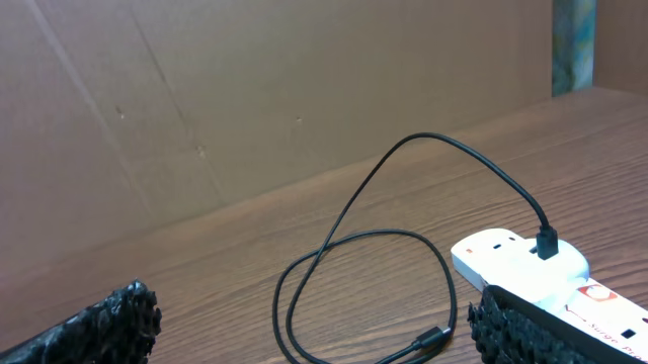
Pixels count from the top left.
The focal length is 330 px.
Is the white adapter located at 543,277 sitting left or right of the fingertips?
right
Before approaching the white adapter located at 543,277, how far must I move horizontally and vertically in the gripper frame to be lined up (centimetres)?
15.6 right; 8.6 down
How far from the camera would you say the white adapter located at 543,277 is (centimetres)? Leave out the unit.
22.9
